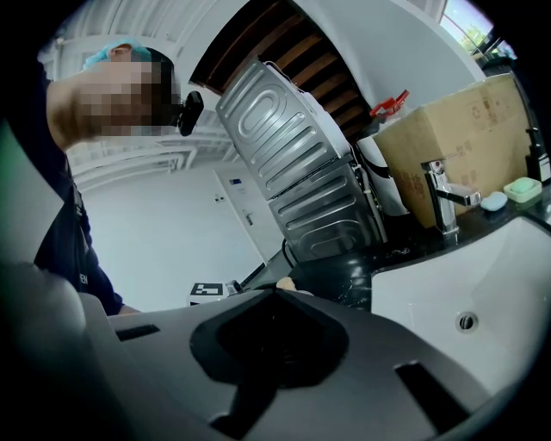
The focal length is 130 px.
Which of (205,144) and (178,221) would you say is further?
(205,144)

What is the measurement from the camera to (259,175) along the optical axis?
74.5 centimetres

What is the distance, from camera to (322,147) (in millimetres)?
521

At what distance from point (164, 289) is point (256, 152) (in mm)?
1824

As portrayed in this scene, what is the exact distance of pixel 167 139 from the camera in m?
1.155

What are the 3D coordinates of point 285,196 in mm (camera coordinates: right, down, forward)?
(54, -143, 710)

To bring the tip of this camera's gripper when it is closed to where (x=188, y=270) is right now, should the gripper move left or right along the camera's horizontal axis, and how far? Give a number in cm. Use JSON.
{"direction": "left", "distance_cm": 115.1}

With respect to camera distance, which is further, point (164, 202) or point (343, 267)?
point (164, 202)

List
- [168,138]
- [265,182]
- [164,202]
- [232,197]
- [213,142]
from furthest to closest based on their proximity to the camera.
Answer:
[232,197]
[213,142]
[164,202]
[168,138]
[265,182]

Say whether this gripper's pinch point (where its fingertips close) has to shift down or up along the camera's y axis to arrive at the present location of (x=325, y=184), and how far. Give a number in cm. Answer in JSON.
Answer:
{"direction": "up", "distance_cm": 23.1}

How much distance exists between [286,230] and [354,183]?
45.5 centimetres

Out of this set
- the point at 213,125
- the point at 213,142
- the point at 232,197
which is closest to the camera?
the point at 213,125

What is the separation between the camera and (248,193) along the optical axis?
264.8cm

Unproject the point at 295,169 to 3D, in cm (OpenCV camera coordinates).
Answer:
(10.1, -26.8, 62.2)

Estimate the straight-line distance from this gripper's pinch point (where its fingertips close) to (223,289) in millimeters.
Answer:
136

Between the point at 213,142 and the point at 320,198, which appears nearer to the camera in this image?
the point at 320,198

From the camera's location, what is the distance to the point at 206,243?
1.769 m

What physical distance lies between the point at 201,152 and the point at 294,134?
7.270ft

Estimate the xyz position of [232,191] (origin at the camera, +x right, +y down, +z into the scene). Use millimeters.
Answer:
(-832, -591, 2379)

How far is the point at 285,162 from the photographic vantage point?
635mm

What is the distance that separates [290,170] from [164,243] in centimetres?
177.0

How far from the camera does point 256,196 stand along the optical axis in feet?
9.082

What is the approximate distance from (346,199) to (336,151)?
0.222 meters

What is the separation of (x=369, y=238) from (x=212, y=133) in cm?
216.5

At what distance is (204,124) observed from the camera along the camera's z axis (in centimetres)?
154.9

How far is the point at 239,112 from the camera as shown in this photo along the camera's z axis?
2.118 ft

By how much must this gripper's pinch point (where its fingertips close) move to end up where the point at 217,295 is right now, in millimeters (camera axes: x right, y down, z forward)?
(-84, 61, 71)
